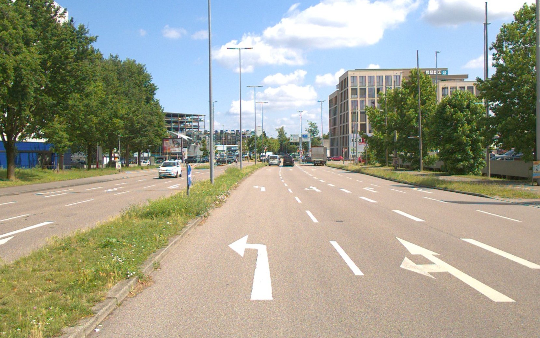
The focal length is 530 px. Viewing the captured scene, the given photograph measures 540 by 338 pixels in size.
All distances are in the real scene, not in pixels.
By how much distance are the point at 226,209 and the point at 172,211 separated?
4220 mm

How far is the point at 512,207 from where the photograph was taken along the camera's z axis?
18.4 m

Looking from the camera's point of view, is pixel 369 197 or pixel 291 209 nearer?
pixel 291 209

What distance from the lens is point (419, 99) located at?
56177mm

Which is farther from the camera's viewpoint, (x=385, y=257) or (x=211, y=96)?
(x=211, y=96)

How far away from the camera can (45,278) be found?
6283 mm

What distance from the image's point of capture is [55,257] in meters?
7.52

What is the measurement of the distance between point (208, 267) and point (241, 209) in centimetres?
865

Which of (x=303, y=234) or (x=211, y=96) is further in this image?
(x=211, y=96)

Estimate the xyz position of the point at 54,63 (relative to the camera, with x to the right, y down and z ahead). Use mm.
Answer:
(-16068, -7505, 39325)

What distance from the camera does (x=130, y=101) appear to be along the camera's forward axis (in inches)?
3049

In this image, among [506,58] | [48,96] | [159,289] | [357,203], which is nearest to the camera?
[159,289]

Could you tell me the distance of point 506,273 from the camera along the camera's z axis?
7.49 metres

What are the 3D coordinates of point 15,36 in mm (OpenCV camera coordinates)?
(-14870, -7404, 30766)

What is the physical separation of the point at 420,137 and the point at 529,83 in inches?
826

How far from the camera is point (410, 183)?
3592 cm

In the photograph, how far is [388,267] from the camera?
778cm

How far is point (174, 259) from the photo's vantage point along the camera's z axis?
8131 millimetres

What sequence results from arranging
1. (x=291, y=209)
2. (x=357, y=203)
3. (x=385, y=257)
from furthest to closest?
(x=357, y=203)
(x=291, y=209)
(x=385, y=257)

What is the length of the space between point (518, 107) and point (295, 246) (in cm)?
2512

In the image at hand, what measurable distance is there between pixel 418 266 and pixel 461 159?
124 feet

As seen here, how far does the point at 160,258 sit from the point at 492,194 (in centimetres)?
1960

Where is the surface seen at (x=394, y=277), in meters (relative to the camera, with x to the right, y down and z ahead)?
(1.71, 1.43, 7.24)
